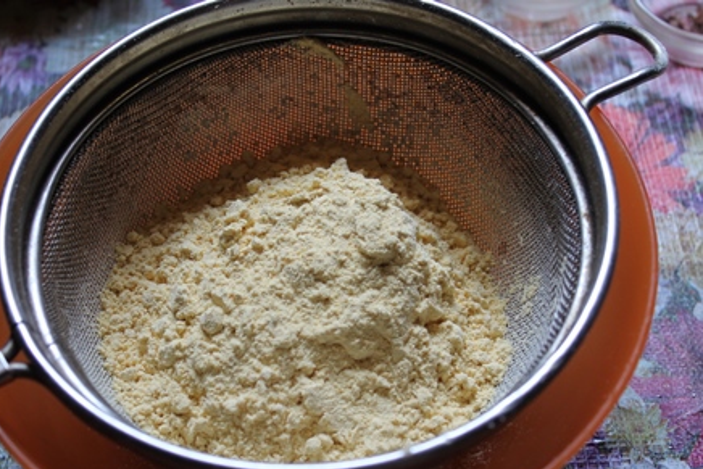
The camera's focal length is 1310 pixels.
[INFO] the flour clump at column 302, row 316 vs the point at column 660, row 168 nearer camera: flour clump at column 302, row 316
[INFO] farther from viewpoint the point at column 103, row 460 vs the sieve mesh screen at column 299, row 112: sieve mesh screen at column 299, row 112
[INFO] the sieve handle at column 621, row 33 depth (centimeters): 46.0
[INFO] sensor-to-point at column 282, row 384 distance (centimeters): 42.1
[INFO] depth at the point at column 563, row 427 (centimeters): 41.3
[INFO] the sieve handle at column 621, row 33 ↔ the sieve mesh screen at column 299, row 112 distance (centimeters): 12.5
